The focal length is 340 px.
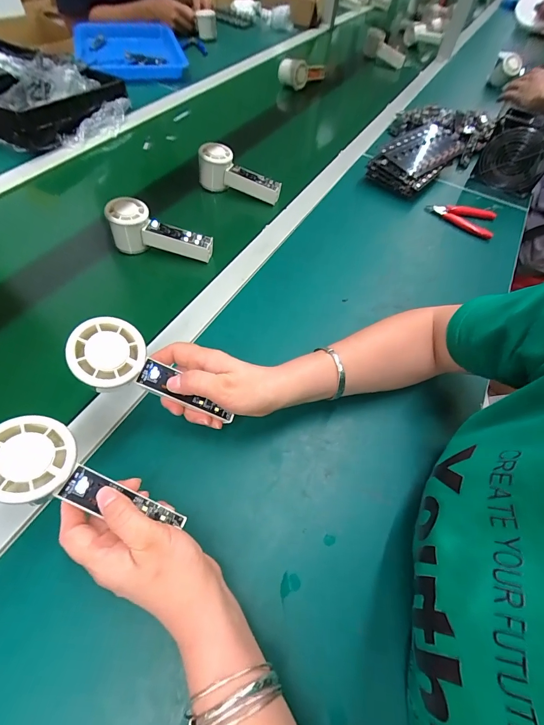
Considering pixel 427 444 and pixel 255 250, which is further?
pixel 255 250

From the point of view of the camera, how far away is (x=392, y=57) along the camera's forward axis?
122.7 cm

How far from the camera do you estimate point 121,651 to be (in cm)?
26.0

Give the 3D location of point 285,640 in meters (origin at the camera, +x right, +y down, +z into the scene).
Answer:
(0.011, 0.226, 0.274)

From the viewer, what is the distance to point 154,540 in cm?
23.7

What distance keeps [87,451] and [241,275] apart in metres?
0.296

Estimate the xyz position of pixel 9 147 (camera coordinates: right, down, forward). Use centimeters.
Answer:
(-49.5, -40.6, 63.5)

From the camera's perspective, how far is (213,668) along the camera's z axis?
217 millimetres

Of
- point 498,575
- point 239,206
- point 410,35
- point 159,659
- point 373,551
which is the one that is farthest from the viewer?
point 410,35

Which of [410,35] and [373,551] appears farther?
[410,35]

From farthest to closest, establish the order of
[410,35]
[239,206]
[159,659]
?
[410,35]
[239,206]
[159,659]

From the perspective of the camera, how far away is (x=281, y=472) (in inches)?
13.90

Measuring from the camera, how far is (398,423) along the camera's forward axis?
385 mm

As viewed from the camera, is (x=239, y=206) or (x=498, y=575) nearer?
(x=498, y=575)

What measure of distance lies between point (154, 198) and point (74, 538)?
65.3 centimetres

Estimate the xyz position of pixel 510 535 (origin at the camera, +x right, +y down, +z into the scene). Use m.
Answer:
(0.143, 0.103, 0.202)

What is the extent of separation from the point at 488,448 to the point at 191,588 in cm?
22.8

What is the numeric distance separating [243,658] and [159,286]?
1.749 feet

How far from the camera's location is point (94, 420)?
13.74 inches

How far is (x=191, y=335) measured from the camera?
0.434 metres

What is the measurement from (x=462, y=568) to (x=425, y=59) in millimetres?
1848

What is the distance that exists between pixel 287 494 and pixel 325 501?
3.9 cm

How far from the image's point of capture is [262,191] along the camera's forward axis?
1.924 feet
